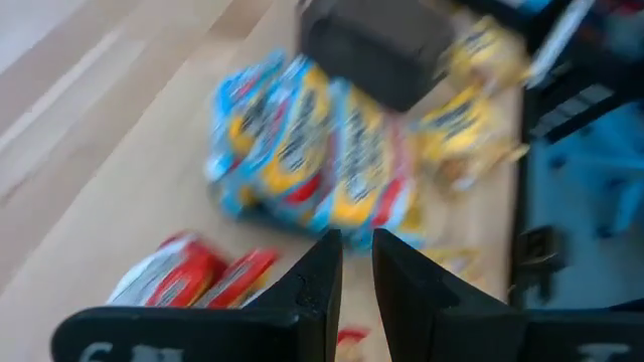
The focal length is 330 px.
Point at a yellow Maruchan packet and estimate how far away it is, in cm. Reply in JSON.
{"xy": [488, 65], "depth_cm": 49.5}
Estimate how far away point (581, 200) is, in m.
1.666
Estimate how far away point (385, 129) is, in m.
0.297
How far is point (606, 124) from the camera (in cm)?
183.6
